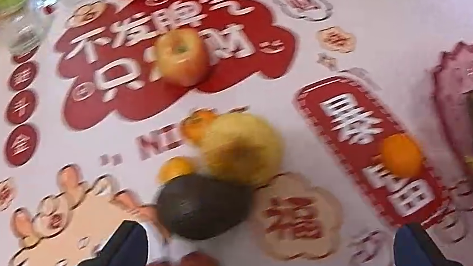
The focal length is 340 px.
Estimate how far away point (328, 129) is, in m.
0.362
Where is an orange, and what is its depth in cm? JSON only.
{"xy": [399, 151], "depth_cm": 30.9}
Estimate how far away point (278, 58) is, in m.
0.427
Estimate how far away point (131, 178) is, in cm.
31.9
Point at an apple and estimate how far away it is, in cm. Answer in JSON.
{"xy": [184, 59], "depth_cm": 36.0}
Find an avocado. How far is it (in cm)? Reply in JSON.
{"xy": [199, 207], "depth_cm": 25.8}
